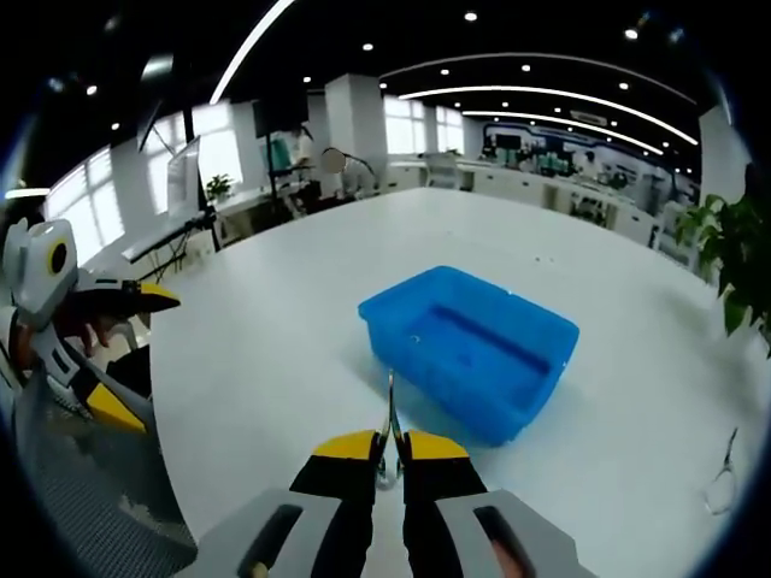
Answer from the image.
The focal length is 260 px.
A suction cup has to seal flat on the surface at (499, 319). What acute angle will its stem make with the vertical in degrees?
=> 81 degrees.
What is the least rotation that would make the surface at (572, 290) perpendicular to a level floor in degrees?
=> 90 degrees.
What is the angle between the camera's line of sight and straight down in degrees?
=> 59 degrees.
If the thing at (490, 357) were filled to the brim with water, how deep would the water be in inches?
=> 1.9 in.
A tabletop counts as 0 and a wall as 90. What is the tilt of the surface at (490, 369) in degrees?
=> 1 degree.
